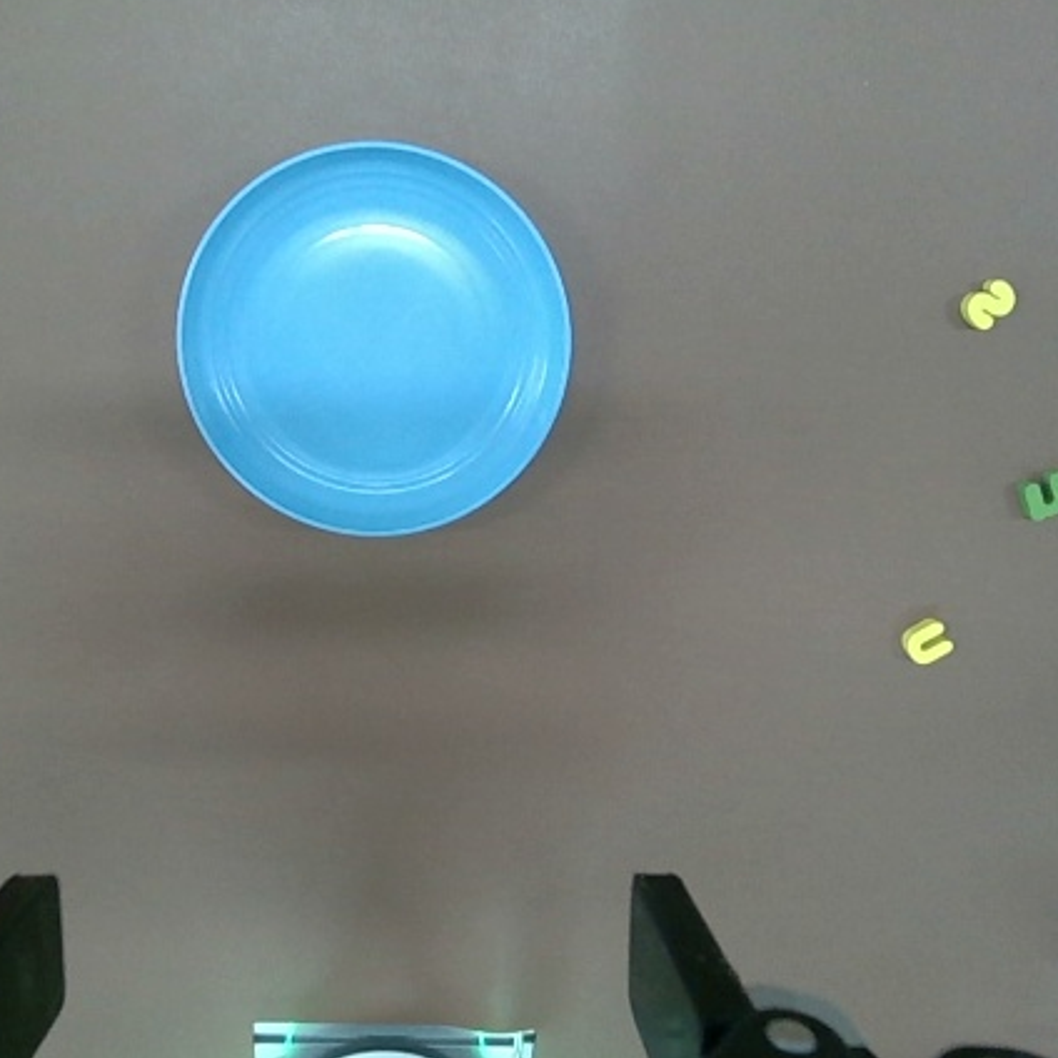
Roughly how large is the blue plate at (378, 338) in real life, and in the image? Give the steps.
Real size ≈ 19.6 cm
Edge pixels: (374, 143), (374, 535)
Size in the image = 535 - 143 = 392 px
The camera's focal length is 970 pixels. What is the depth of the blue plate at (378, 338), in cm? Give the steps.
Depth = focal length * real size / size in the image = 970 * 19.6 / 392 = 48.5 cm
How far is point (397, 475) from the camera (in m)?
0.522
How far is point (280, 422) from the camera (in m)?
0.512
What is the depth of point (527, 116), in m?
0.474
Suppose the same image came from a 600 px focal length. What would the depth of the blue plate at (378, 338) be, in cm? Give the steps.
Depth = focal length * real size / size in the image = 600 * 19.6 / 392 = 30.0 cm
